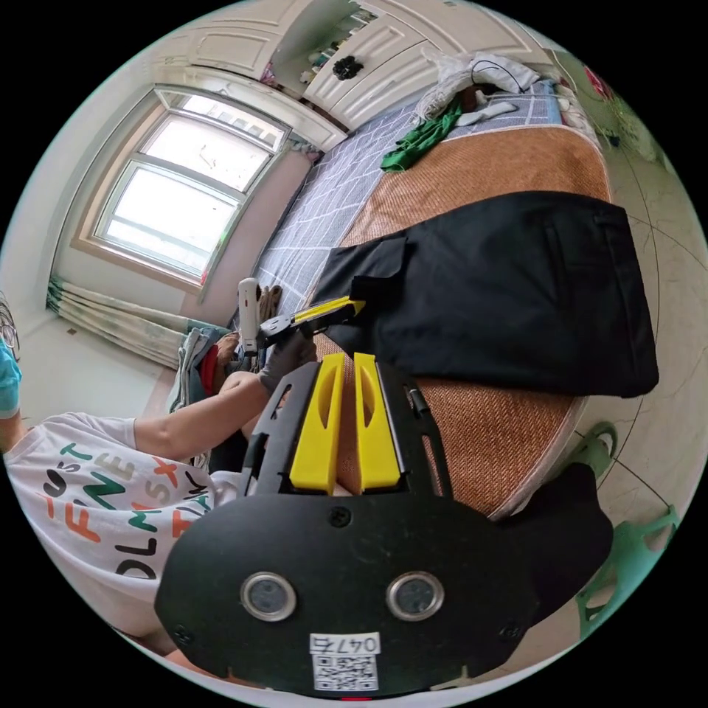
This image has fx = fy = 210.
**i need the depth for the spot at (x=461, y=213)
I need it in centimeters. Reply in plain English.**
Estimated at 37.9 cm.

**i need the depth for the spot at (x=200, y=212)
I need it in centimeters. Reply in plain English.**
Estimated at 194.6 cm.

**i need the depth for the spot at (x=516, y=401)
I need it in centimeters. Reply in plain English.**
Estimated at 26.4 cm.

